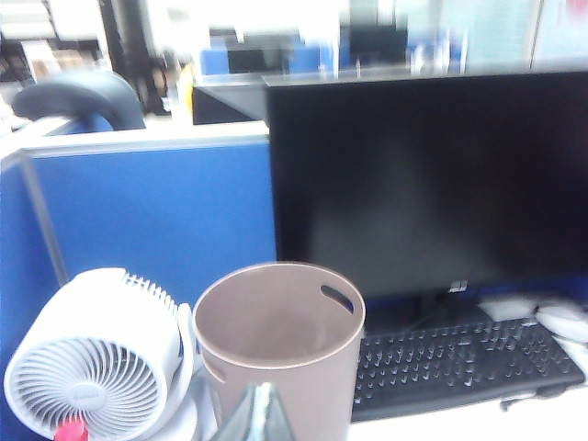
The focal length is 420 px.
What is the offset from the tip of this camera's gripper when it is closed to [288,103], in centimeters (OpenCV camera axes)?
(-0.7, -19.2, 44.8)

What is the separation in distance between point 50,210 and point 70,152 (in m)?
0.107

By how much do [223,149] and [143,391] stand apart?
1.255 feet

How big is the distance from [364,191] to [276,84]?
0.647ft

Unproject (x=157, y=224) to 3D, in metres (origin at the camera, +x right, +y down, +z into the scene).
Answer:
(-0.252, 0.005, 0.731)

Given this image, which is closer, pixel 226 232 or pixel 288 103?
pixel 288 103

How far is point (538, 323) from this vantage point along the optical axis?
0.798 meters

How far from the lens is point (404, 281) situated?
0.691m

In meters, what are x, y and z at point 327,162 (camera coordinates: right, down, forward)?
(0.036, -0.084, 0.585)

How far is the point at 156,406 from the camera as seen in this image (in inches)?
21.40

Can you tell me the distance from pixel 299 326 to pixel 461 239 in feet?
0.971

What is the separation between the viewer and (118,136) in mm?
702

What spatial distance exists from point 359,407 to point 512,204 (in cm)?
39.5

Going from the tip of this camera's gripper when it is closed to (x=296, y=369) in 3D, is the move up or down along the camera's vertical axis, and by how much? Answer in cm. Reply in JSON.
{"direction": "down", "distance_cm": 10.5}

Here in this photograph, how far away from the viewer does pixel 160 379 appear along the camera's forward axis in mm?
529

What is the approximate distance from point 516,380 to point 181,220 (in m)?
0.622

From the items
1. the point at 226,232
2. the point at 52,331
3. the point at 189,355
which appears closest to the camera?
the point at 52,331

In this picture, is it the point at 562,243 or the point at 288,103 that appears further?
the point at 562,243

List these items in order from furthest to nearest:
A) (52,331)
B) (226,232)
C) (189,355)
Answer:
(226,232) > (189,355) > (52,331)

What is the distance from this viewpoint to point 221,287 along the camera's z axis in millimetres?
554

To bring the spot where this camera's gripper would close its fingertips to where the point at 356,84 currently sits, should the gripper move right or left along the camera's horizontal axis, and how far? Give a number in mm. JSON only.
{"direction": "right", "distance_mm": 80}

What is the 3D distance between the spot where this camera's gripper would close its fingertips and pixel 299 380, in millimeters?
337

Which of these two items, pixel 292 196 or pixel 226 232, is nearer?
pixel 292 196

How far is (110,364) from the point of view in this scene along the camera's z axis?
0.514 metres

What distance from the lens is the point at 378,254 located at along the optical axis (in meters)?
0.662

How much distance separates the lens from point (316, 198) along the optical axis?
1.989ft

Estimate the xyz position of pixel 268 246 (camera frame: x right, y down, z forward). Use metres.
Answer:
(-0.062, 0.047, 0.784)
